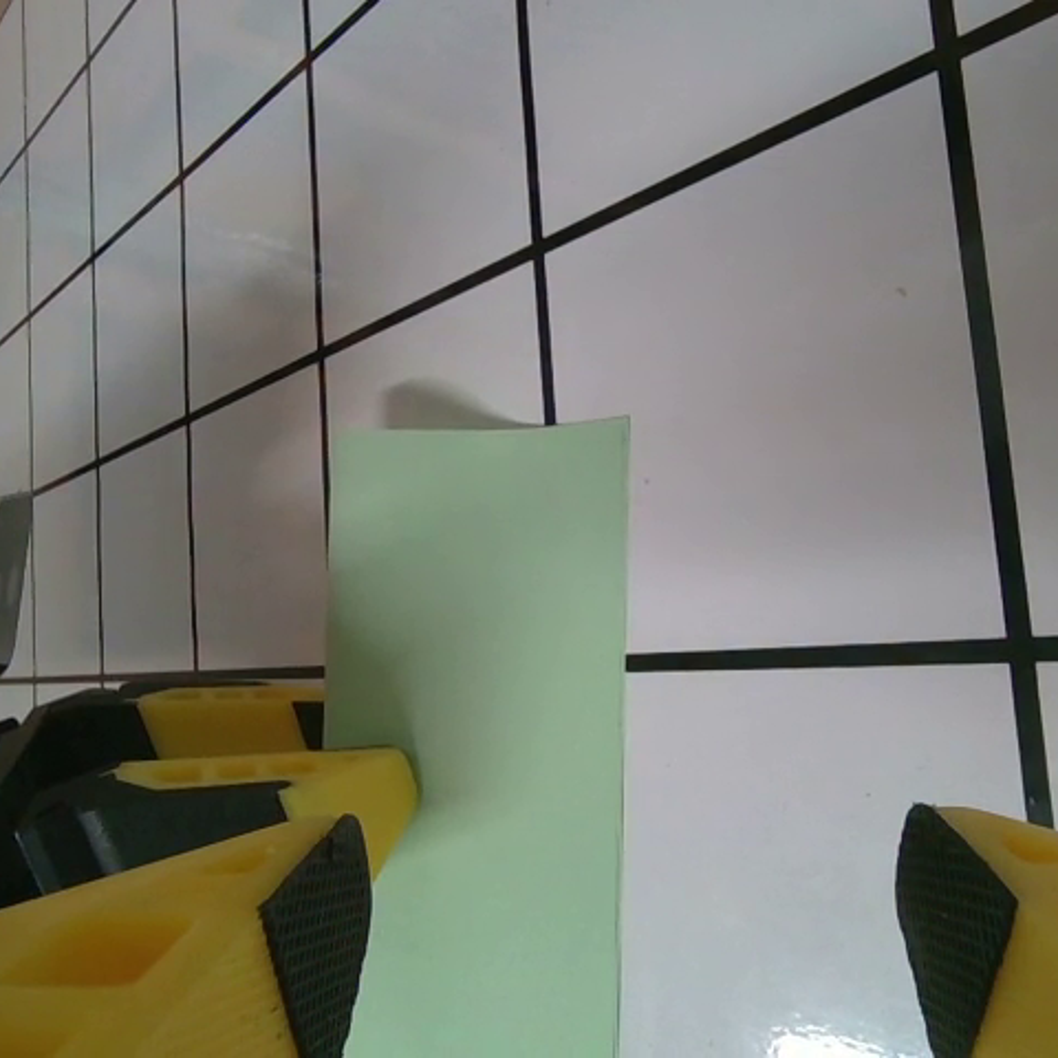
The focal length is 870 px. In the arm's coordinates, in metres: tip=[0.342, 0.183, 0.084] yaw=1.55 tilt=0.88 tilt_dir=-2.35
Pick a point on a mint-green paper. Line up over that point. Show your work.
Mint-green paper: pixel (474, 633)
Spot straight below the gripper: (917, 767)
Gap right in the picture ≈ -0.114 m
Gap up in the picture ≈ 0.025 m
Picture right, in the arm's axes = (cos(yaw), sin(yaw)) = (cos(1.55), sin(1.55)) = (0.021, 1.000)
Picture up, in the arm's axes = (-sin(yaw), cos(yaw)) = (-1.000, 0.021)
Move = gap right * picture right + gap up * picture up = -0.114 * (0.021, 1.000) + 0.025 * (-1.000, 0.021) = (-0.027, -0.113) m
Target = tip + move = (0.342, 0.183) + (-0.027, -0.113) = (0.315, 0.070) m
Length of the move = sqrt((-0.027)^2 + (-0.113)^2) = 0.116 m
Lined up before moving (within 0.02 m)? 0.116 >= 0.02, so no
